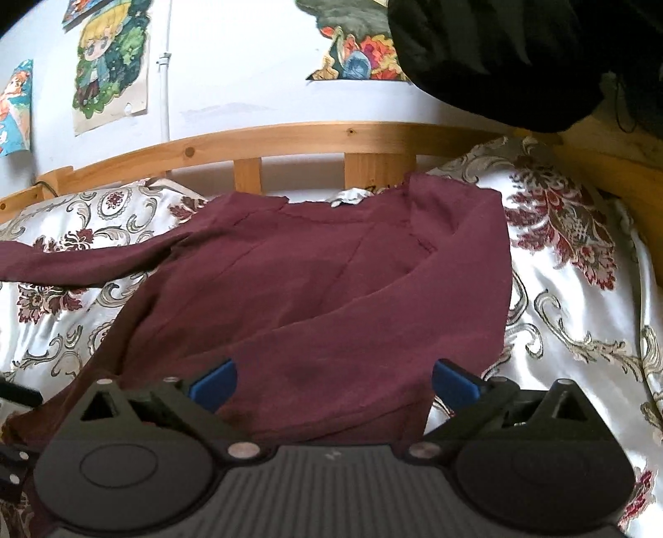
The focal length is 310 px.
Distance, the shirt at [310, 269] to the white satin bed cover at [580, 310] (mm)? around 255 millimetres
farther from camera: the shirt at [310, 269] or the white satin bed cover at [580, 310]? the shirt
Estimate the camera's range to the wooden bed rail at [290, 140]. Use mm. around 460 millimetres
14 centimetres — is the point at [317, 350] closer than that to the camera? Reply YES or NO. NO
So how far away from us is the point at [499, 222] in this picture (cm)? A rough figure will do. around 26 centimetres
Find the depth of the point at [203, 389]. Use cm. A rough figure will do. around 10 centimetres
